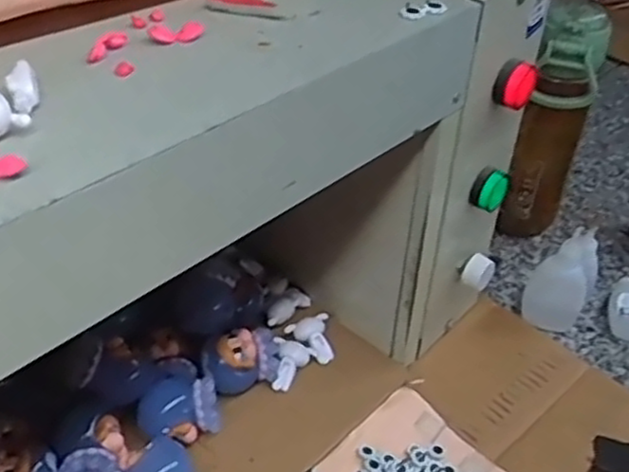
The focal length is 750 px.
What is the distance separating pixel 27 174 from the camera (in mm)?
253

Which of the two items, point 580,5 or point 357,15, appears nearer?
point 357,15

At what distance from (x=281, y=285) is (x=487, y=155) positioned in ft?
0.621

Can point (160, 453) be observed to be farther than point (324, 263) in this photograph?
No

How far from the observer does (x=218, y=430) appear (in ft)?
1.553

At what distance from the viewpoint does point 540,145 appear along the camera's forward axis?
62.8cm

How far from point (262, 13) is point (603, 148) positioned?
541mm

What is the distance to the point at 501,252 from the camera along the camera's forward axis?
0.658 metres

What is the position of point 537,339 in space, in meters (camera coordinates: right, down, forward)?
(0.171, 0.080, 0.578)

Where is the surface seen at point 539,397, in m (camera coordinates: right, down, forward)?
(0.159, 0.115, 0.534)

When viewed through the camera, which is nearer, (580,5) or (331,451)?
(331,451)

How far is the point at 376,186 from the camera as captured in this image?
483mm

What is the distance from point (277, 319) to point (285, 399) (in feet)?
0.225

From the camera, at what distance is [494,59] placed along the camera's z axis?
417mm

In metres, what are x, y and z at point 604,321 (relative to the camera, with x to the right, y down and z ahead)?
(0.231, 0.068, 0.598)

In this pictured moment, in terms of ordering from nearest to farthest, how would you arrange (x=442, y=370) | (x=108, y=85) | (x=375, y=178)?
1. (x=108, y=85)
2. (x=375, y=178)
3. (x=442, y=370)

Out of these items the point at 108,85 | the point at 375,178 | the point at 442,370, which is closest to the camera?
the point at 108,85

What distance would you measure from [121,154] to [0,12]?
0.303ft

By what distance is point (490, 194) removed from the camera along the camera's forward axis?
0.488m

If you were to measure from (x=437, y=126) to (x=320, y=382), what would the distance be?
0.674ft

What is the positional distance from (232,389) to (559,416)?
225 mm

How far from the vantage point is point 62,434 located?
0.450 m

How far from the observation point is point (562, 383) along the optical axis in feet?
1.782
